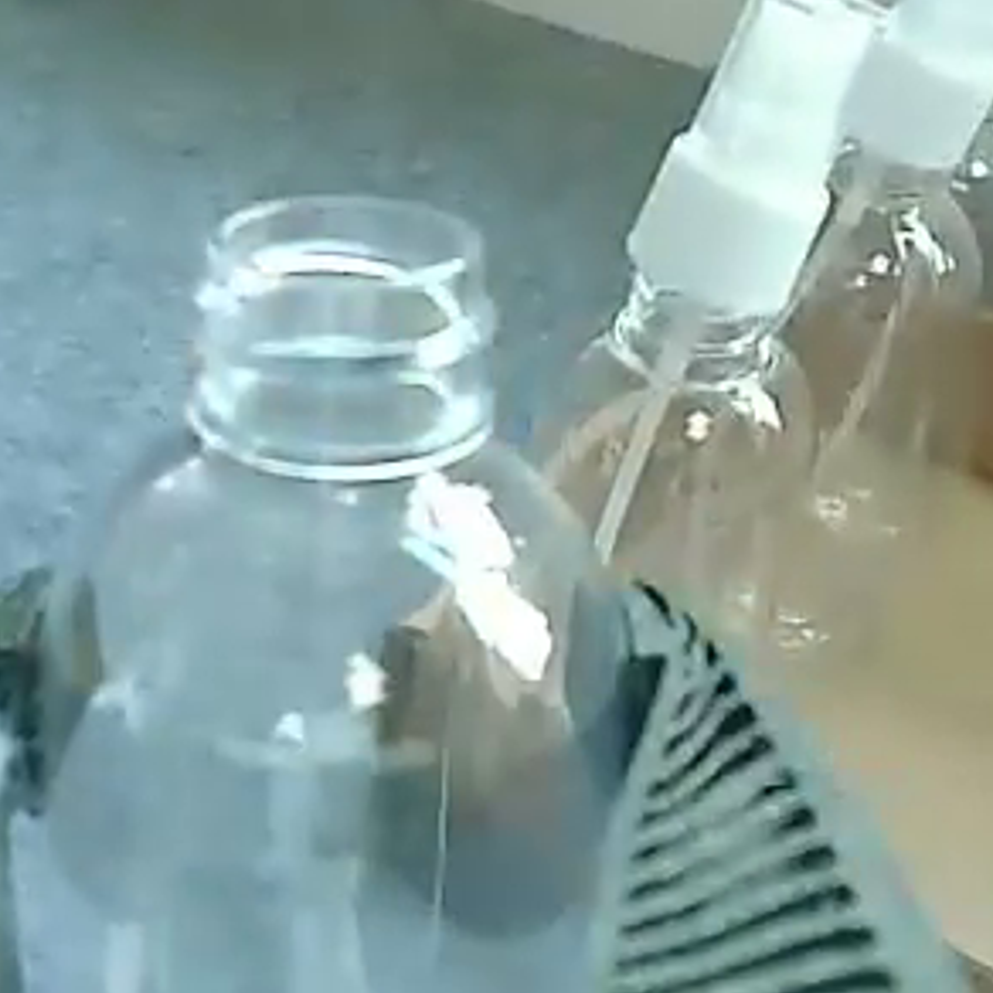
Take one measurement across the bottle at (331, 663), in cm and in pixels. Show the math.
True size: about 4.2 cm
Endpoints: (45, 663), (624, 663)
Apparent size = 624 - 45 = 579 px
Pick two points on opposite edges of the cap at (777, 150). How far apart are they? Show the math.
True size: about 1.8 cm
Endpoints: (698, 117), (827, 172)
Apparent size = sqrt((827 - 698)^2 + (172 - 117)^2) = 140 px
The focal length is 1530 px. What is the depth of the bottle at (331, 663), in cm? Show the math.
Distance from the camera = focal length * true size / apparent size = 1530 * 4.2 / 579 = 11.1 cm
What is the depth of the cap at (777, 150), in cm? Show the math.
Distance from the camera = focal length * true size / apparent size = 1530 * 1.8 / 140 = 19.7 cm
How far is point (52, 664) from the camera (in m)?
0.11
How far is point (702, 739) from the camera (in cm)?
10.3
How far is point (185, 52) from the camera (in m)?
0.52
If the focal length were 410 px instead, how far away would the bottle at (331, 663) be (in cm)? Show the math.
Distance from the camera = focal length * true size / apparent size = 410 * 4.2 / 579 = 3.0 cm
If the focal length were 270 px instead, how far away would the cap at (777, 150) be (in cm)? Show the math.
Distance from the camera = focal length * true size / apparent size = 270 * 1.8 / 140 = 3.5 cm
